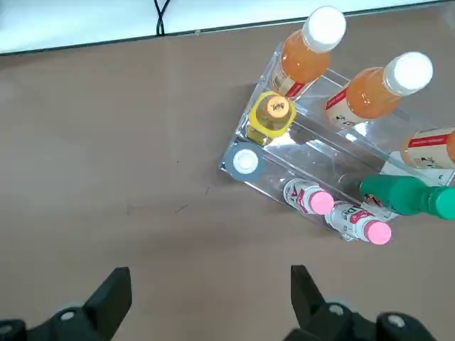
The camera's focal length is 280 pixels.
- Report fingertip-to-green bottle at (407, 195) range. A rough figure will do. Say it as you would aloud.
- Thirty-nine centimetres
